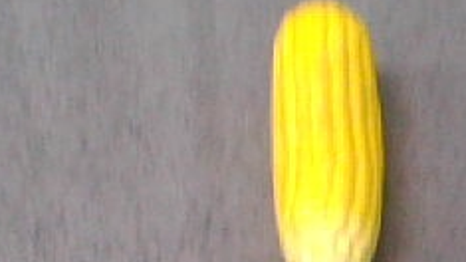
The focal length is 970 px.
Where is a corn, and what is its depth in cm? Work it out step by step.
Location: (328, 116)
Edges: (273, 169), (382, 166)
Apparent size = √((382 - 273)² + (169 - 166)²) = 109 px
Real size ≈ 4.4 cm
Distance = focal length × real size / apparent size = 970 × 4.4 / 109 = 39.2 cm
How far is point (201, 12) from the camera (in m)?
0.552
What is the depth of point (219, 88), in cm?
49.6
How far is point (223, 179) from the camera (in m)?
0.442
